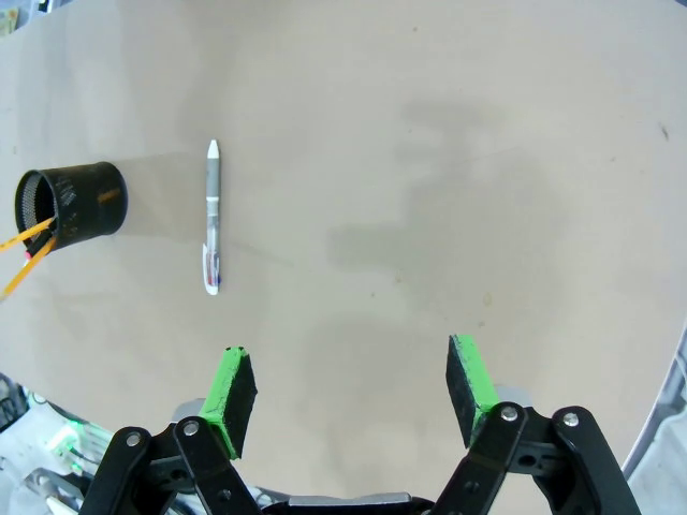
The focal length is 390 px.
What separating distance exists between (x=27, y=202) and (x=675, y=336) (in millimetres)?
663

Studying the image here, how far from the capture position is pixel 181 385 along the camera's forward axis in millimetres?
406

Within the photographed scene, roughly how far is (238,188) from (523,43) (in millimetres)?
275

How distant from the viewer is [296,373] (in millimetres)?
371

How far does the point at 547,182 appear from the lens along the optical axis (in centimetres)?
28.3

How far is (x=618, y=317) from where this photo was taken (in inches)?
11.65

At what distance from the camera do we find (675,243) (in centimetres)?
26.7

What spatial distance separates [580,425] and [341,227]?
0.860 ft

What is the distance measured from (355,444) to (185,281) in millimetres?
244

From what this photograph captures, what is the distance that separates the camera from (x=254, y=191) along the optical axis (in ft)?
1.09

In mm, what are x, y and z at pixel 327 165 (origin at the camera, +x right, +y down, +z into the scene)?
(-13, -82, 314)

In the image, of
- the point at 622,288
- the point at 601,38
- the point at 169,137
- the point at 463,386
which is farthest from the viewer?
the point at 169,137

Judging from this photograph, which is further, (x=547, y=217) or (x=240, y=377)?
(x=547, y=217)

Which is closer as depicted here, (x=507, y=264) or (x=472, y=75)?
(x=472, y=75)

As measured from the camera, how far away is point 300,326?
356mm

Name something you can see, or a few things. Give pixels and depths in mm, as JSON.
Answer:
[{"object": "silver pen", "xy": [212, 221], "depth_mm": 339}, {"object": "holder", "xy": [75, 201], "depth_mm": 290}]

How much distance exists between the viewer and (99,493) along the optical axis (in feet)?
0.21

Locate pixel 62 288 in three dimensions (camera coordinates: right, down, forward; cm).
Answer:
(-36.4, 2.9, 41.2)
